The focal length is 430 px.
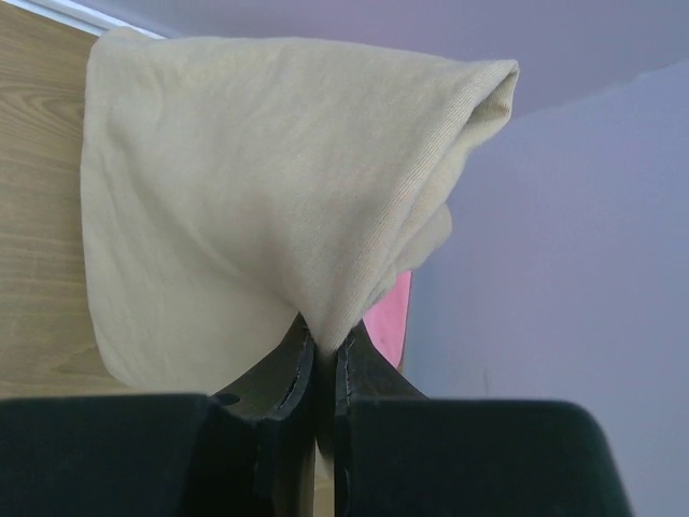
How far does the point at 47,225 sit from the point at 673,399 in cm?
43.9

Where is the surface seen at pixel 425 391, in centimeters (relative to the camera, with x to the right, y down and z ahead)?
(8.5, 13.9, 45.4)

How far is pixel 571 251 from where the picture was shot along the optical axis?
0.347 meters

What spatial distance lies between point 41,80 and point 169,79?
0.159 m

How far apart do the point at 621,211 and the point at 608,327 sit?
88 millimetres

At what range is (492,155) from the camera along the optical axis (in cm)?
43.1

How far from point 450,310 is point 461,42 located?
0.254 m

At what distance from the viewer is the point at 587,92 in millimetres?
348

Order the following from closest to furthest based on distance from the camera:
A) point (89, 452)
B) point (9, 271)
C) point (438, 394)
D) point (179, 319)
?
point (89, 452) < point (179, 319) < point (9, 271) < point (438, 394)

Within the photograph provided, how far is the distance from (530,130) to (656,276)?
174 mm

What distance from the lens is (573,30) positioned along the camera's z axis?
280mm

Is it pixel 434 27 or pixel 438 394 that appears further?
pixel 438 394

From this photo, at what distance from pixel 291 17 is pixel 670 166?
0.288 m

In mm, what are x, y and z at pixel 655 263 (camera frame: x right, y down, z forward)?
(216, 1, 295)

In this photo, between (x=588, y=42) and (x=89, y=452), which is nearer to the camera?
(x=89, y=452)

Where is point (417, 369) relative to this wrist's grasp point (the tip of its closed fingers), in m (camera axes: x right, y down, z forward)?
(0.083, 0.101, 0.321)

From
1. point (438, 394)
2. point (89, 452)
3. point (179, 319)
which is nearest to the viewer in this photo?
point (89, 452)

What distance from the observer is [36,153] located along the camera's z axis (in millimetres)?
292

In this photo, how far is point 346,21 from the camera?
300 mm

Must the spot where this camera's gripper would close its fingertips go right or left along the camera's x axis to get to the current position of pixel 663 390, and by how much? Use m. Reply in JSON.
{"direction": "right", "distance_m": 0.217}

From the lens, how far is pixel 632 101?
1.055 ft

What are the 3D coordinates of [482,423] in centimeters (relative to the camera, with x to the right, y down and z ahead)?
(1.0, 1.2, 3.2)

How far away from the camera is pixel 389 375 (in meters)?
0.086

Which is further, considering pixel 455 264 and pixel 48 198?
pixel 455 264

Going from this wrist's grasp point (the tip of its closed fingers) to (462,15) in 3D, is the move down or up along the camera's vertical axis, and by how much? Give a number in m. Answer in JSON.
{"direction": "up", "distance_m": 0.182}

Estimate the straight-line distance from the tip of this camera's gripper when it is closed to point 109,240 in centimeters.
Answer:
15.0

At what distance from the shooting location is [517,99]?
377 millimetres
